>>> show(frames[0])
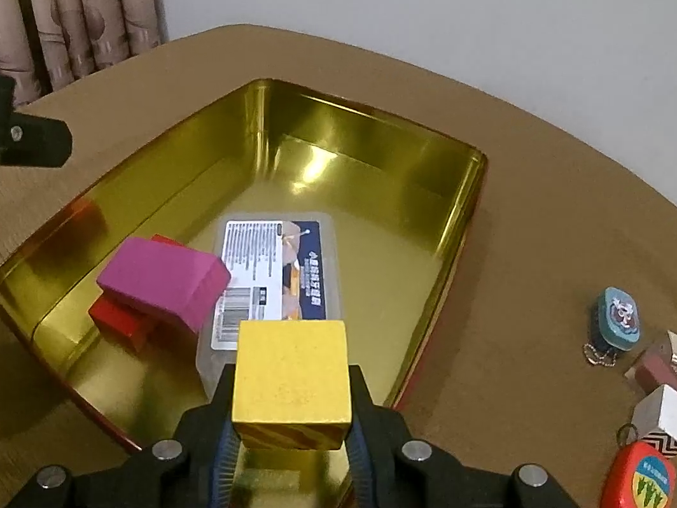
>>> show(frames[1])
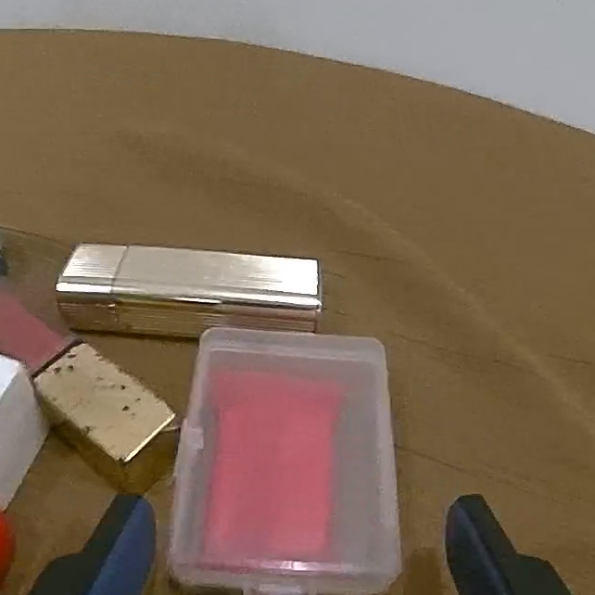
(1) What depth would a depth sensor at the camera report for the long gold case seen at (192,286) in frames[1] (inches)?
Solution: 6.6 inches.
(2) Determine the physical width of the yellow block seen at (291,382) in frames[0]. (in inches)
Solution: 1.1 inches.
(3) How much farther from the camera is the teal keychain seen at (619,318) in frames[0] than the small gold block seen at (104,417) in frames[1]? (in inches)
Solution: 1.3 inches.
